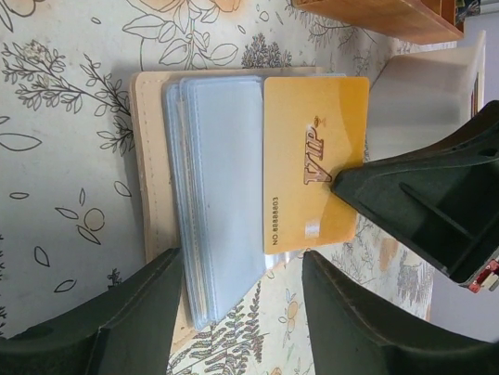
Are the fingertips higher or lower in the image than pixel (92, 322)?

higher

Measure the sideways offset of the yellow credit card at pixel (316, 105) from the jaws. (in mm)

right 33

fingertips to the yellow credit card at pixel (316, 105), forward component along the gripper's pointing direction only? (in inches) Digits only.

2.9

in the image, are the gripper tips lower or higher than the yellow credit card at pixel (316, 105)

lower

